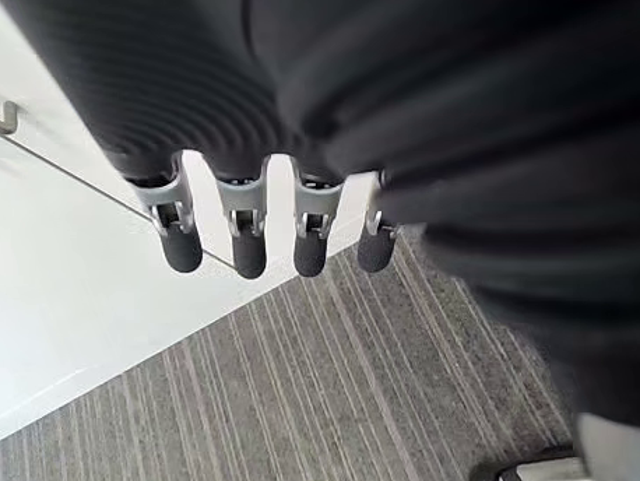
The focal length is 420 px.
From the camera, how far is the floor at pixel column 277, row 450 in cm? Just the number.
53.9

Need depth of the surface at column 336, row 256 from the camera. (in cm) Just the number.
60.2

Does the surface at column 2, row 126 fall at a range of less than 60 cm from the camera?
Yep.

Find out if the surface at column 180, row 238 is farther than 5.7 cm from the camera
Yep.

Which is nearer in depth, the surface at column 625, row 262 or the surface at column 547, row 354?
surface at column 625, row 262

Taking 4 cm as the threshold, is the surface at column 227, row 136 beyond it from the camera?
Yep.

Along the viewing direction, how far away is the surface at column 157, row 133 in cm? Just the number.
8.3

